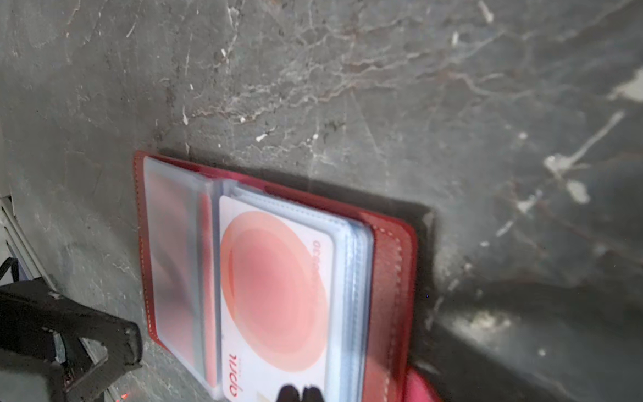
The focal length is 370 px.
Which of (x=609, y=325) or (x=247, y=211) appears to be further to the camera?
(x=247, y=211)

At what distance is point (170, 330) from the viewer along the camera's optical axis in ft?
0.615

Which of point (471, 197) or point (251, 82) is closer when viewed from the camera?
point (471, 197)

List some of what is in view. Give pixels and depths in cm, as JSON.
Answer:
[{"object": "top card", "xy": [276, 285], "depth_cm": 12.5}, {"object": "card holder", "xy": [390, 296], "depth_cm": 10.2}]

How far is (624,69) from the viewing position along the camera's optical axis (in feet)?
0.226

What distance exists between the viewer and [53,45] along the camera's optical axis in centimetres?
26.9

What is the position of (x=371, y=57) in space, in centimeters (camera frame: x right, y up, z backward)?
(1.3, 3.6, -10.0)

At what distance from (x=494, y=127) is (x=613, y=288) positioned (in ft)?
0.122

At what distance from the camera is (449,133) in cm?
9.0

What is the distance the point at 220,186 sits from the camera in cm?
14.0

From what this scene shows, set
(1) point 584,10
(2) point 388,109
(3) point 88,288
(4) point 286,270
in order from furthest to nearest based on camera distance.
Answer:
(3) point 88,288 → (4) point 286,270 → (2) point 388,109 → (1) point 584,10

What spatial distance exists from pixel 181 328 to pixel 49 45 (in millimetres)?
245

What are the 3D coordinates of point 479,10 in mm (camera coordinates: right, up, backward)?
(34, 39, -81)

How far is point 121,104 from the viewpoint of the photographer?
0.207 metres

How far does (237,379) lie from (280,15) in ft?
0.430

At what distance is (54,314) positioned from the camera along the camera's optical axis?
155 millimetres

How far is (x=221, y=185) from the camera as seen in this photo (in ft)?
0.459

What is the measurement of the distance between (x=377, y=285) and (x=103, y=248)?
0.804ft
